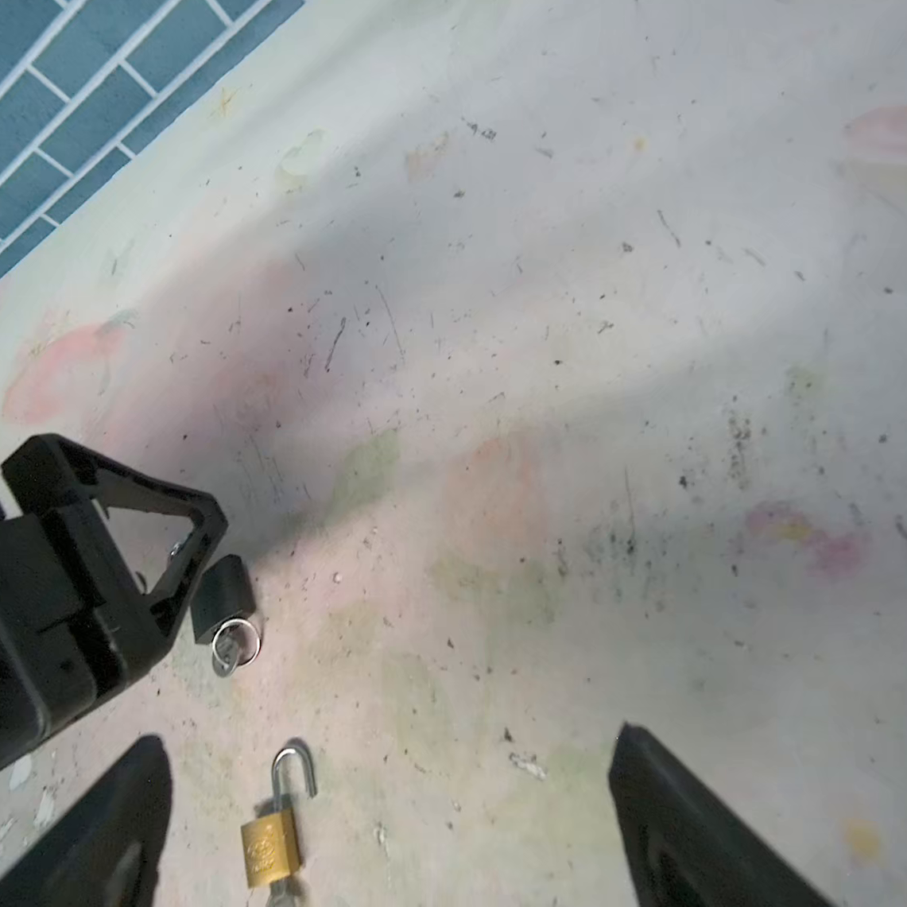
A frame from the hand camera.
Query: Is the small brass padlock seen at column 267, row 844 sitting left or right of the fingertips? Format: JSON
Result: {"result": "left"}
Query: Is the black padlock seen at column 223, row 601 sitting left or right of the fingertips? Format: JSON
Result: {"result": "left"}
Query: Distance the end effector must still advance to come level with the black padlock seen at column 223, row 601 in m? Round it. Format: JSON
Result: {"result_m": 0.13}
